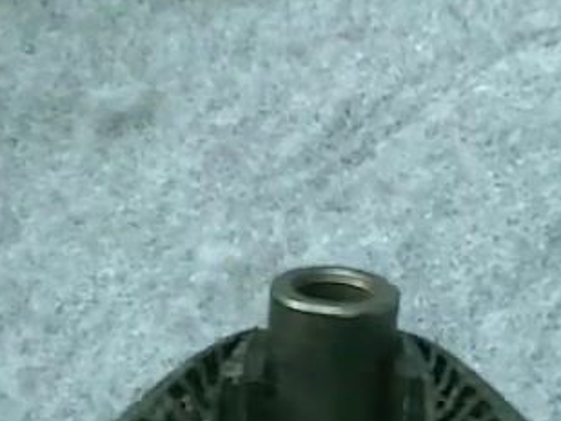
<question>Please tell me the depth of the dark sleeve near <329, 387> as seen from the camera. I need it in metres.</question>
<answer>About 0.113 metres</answer>
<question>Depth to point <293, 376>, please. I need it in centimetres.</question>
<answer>About 11.4 centimetres</answer>
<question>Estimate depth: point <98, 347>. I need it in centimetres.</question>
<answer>About 18.8 centimetres</answer>
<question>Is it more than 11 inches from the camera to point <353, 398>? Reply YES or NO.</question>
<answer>NO</answer>
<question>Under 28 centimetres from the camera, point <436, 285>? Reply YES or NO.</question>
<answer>YES</answer>
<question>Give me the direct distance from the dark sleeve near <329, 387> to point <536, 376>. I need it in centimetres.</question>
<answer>About 5.9 centimetres</answer>
